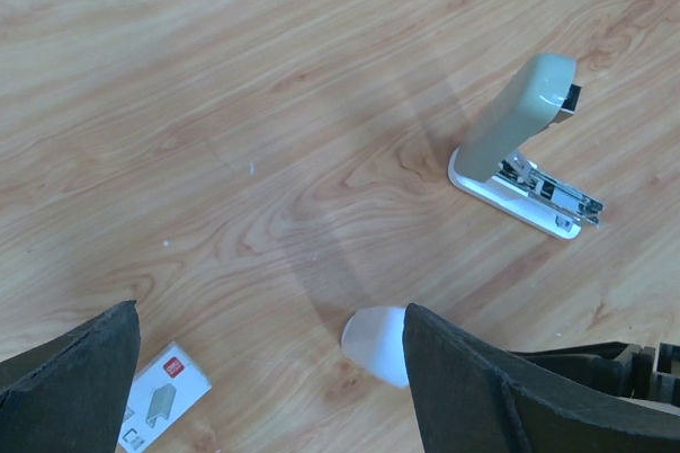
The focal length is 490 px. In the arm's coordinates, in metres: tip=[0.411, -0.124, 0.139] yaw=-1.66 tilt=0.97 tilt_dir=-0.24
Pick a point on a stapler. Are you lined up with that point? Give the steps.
Stapler: pixel (492, 172)
Going straight down, the gripper lands at: (221, 299)
Offset right in the picture ~ 0.146 m
Offset up in the picture ~ 0.073 m
Picture right, in the arm's axes = (cos(yaw), sin(yaw)) = (cos(-1.66), sin(-1.66)) = (-0.089, -0.996)
Picture up, in the arm's axes = (-sin(yaw), cos(yaw)) = (0.996, -0.089)
Move = offset right * picture right + offset up * picture up = 0.146 * (-0.089, -0.996) + 0.073 * (0.996, -0.089) = (0.060, -0.152) m
New position = tip + move = (0.411, -0.124) + (0.060, -0.152) = (0.471, -0.276) m
Distance to move = sqrt(0.060**2 + (-0.152)**2) = 0.163 m
Lined up (within 0.02 m)? 0.163 >= 0.02, so no
